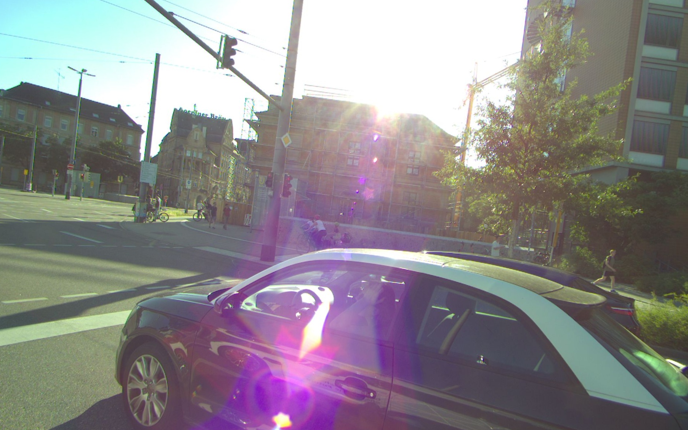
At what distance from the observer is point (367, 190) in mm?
37539

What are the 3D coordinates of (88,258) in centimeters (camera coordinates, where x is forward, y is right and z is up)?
(937, -638, -105)

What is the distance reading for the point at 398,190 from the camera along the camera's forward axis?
38257mm

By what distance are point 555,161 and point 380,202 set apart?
97.4 feet

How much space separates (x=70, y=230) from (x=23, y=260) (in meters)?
8.65

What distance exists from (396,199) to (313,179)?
8.73 meters

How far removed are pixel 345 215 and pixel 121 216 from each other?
19.4m

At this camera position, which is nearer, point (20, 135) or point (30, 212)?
point (30, 212)

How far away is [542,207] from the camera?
9.20 metres

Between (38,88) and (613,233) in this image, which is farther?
(38,88)

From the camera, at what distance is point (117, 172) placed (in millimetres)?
76795

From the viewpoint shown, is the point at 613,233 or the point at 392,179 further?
the point at 392,179

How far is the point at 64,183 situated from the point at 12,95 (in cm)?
1798

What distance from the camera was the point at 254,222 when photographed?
29521mm

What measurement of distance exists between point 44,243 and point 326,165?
92.2 ft

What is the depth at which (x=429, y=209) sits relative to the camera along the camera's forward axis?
37.1 m

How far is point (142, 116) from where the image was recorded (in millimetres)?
25084

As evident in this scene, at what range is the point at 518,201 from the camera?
922 cm

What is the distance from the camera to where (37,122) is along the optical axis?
7351 centimetres

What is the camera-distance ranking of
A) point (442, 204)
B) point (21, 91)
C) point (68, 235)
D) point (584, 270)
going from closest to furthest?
point (68, 235), point (584, 270), point (442, 204), point (21, 91)

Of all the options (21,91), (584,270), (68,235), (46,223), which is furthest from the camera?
(21,91)

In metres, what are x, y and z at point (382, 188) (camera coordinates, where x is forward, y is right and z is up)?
(38.32, 3.87, 2.54)

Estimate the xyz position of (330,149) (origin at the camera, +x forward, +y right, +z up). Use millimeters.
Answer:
(37634, -1308, 6238)
